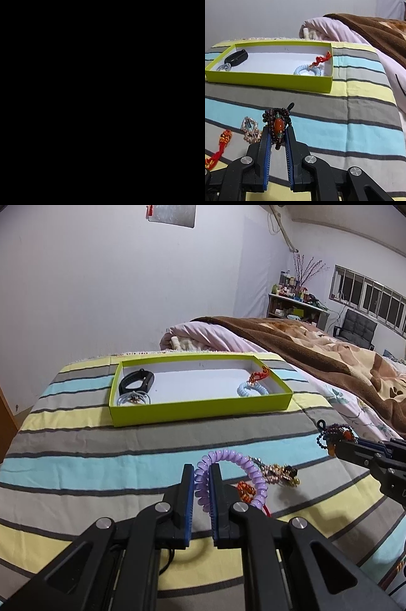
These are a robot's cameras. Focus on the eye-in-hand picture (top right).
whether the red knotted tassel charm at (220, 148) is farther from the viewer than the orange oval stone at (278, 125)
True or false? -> true
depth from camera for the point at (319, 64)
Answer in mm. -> 323 millimetres
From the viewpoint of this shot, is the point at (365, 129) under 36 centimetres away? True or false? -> true
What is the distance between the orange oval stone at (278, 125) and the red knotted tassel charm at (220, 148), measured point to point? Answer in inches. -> 4.8 inches
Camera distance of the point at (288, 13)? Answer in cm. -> 116.7 centimetres
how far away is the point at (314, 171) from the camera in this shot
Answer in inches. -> 2.8 inches
